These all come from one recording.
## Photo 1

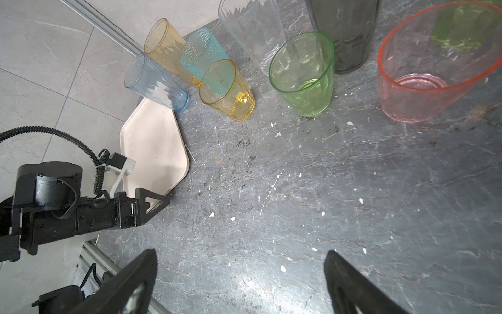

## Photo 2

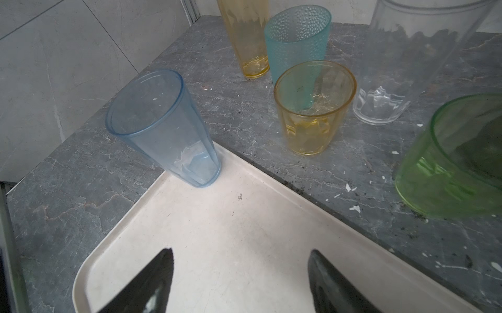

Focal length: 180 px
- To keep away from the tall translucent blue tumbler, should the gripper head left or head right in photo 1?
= right
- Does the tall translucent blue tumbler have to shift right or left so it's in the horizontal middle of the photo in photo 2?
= right
